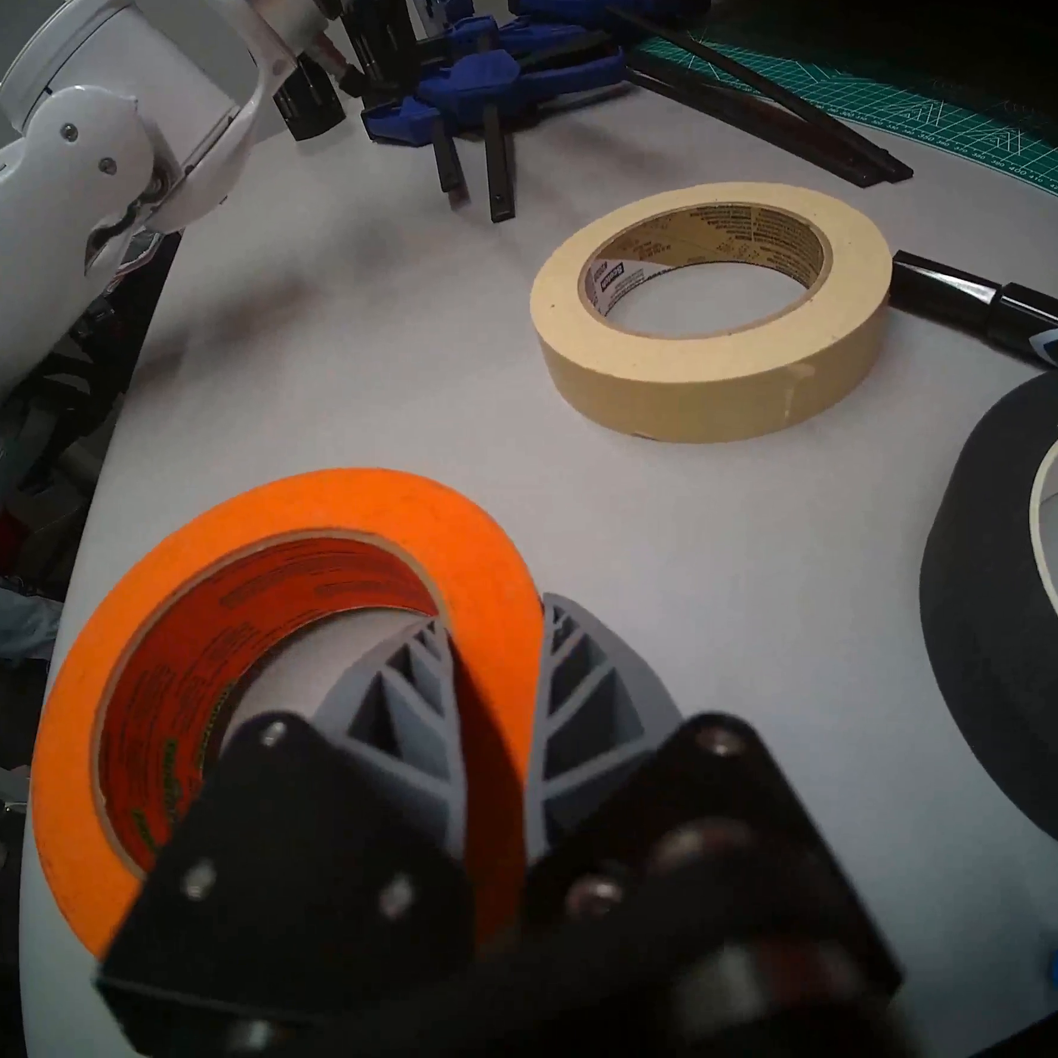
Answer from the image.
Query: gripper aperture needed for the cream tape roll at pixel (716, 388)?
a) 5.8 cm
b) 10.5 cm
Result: b)
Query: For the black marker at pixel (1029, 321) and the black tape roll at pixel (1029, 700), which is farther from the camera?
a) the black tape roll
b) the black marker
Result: b)
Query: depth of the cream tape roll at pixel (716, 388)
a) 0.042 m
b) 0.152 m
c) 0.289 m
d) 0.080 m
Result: b)
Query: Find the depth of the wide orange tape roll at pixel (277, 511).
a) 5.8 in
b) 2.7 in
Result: a)
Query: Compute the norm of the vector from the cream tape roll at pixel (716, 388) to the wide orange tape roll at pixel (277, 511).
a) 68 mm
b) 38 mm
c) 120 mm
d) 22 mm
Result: c)
